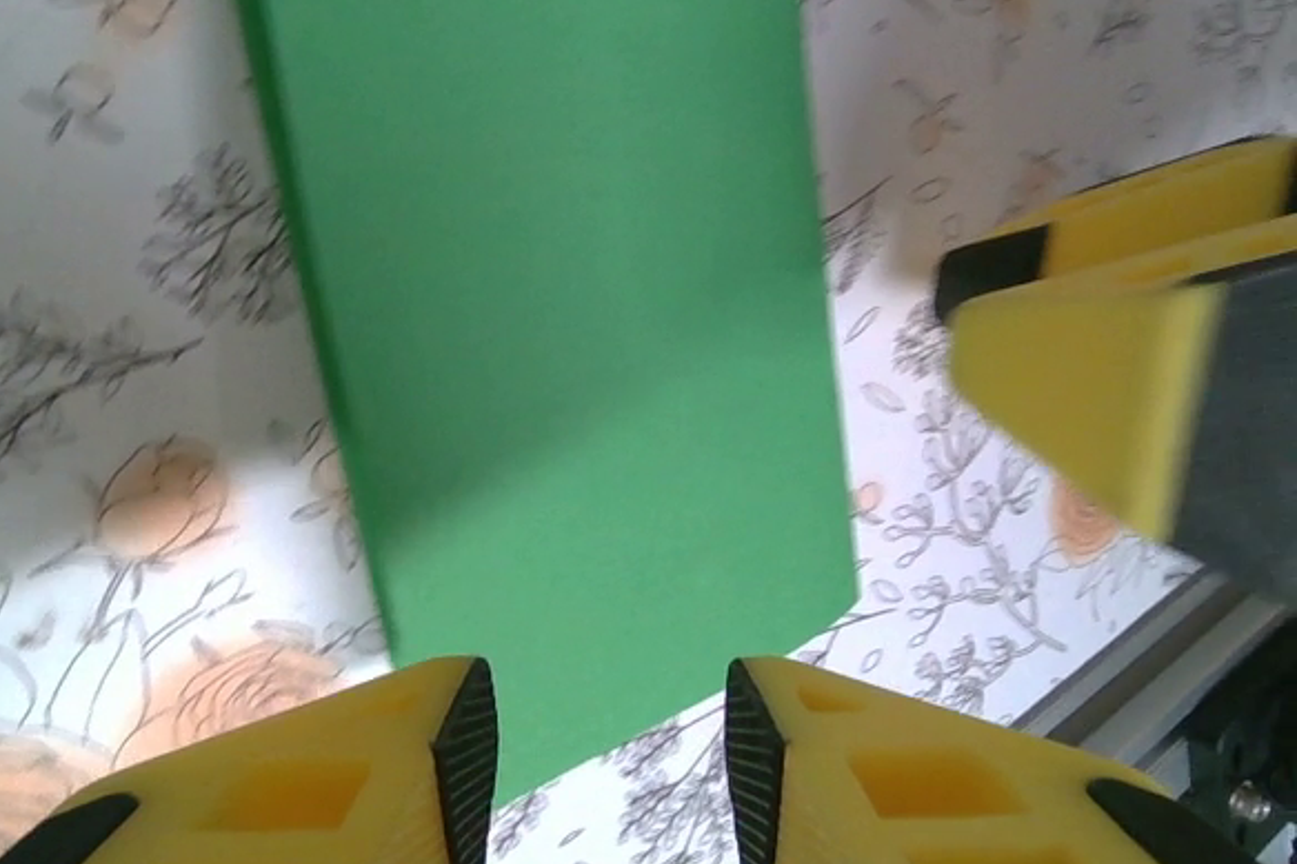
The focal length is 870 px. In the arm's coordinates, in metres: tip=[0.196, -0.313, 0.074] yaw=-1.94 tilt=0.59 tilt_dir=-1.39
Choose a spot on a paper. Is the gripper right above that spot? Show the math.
Paper: at (545, 289)
Spot straight below the gripper: (457, 562)
Gap right in the image ≈ 0.017 m
Gap up in the image ≈ 0.041 m
Image right, in the arm's axes = (cos(yaw), sin(yaw)) = (cos(-1.94), sin(-1.94)) = (-0.361, -0.933)
Image up, in the arm's axes = (-sin(yaw), cos(yaw)) = (0.933, -0.361)
Move = gap right × image right + gap up × image up = 0.017 × (-0.361, -0.933) + 0.041 × (0.933, -0.361) = (0.032, -0.031) m
New position = tip + move = (0.196, -0.313) + (0.032, -0.031) = (0.228, -0.344) m
Distance to move = √(0.032² + (-0.031)²) = 0.045 m
Lined up (within 0.02 m)? 0.045 ≥ 0.02, so no
